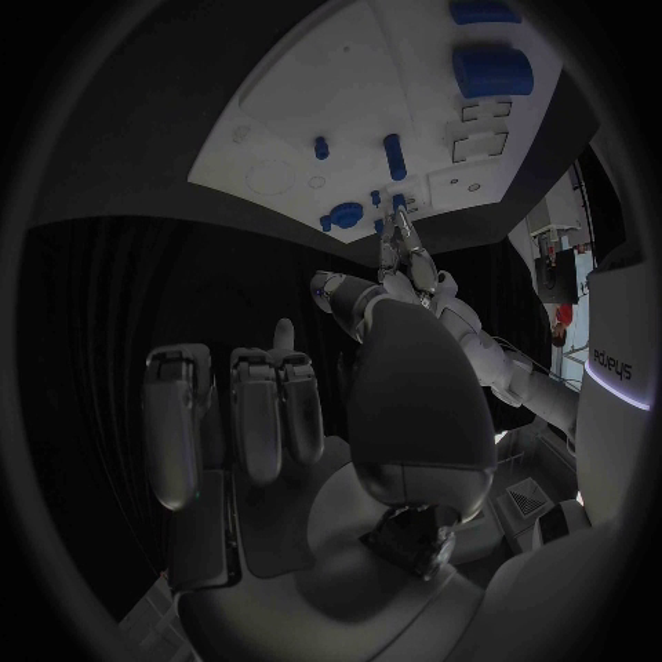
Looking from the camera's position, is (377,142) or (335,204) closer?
(377,142)

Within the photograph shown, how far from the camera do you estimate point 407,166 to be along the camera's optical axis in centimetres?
19.9

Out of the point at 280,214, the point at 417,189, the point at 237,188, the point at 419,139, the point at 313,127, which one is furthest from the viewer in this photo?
the point at 280,214

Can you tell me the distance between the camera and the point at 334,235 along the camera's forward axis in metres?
0.41

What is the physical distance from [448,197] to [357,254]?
36.7cm

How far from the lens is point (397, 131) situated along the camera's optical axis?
0.440ft

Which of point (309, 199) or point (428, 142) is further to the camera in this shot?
point (309, 199)

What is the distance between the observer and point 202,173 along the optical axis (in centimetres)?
15.3

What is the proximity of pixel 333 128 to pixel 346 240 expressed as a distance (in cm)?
32.9

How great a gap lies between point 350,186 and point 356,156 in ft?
0.25

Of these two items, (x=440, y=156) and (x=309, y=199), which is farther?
(x=309, y=199)

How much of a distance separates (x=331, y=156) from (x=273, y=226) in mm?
202

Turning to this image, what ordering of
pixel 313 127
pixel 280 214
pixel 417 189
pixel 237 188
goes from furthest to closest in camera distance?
pixel 280 214 > pixel 417 189 > pixel 237 188 > pixel 313 127

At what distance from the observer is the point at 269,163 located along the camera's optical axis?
174 mm

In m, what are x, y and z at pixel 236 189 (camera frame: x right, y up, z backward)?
(-0.119, 0.150, -0.200)

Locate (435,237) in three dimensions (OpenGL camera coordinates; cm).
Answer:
(34.1, 23.4, -49.6)

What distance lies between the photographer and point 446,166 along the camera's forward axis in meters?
0.19

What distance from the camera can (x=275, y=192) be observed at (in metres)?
0.23

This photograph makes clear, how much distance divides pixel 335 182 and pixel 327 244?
25.0 centimetres

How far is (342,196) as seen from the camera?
26.6 cm

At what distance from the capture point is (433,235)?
0.47 meters

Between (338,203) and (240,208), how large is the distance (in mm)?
162

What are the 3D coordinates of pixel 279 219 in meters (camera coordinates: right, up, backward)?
(-0.088, 0.165, -0.315)
